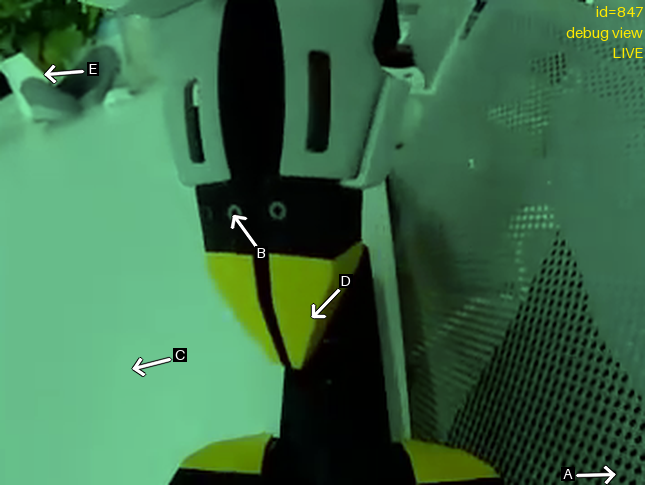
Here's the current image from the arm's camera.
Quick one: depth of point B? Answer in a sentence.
As far as I can tell, point B is 112 millimetres from the camera.
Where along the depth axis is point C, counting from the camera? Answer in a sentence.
The distance between the lens and point C is 148 millimetres.
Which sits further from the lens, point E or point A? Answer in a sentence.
When point A and point E are compared by camera distance, the farther is point E.
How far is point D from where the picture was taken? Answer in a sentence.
Seen from the camera, point D lies at a depth of 113 millimetres.
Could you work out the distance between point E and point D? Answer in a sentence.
distance from point E to point D is roughly 644 millimetres
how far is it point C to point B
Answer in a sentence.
Measured in 3D, the distance from point C to point B is 92 millimetres.
